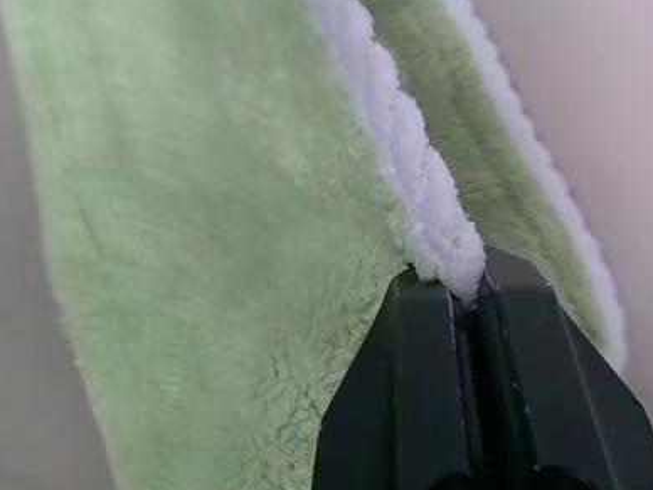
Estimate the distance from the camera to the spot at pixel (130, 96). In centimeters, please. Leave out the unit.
14.7
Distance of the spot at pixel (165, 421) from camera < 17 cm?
Yes.
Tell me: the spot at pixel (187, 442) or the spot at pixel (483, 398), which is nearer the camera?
spot at pixel (483, 398)
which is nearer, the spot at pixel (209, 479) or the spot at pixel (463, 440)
spot at pixel (463, 440)
